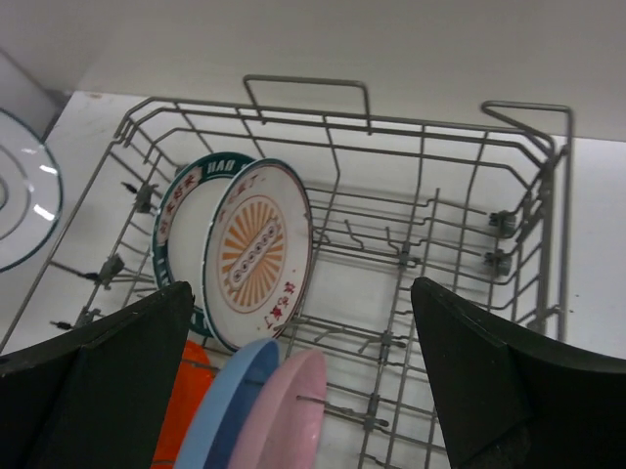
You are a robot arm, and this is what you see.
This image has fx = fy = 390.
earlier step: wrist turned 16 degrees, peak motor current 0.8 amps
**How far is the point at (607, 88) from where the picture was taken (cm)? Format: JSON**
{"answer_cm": 43}

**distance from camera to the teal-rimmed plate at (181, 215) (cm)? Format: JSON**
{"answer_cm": 37}

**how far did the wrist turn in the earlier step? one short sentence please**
the wrist turned 16 degrees.

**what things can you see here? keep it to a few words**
plates, wire rack, black gripper jaws

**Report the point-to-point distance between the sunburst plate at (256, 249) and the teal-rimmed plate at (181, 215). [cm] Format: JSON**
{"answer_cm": 8}

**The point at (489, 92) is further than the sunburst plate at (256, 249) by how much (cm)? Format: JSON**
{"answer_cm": 8}

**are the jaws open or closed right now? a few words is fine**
they're open

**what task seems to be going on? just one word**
racking

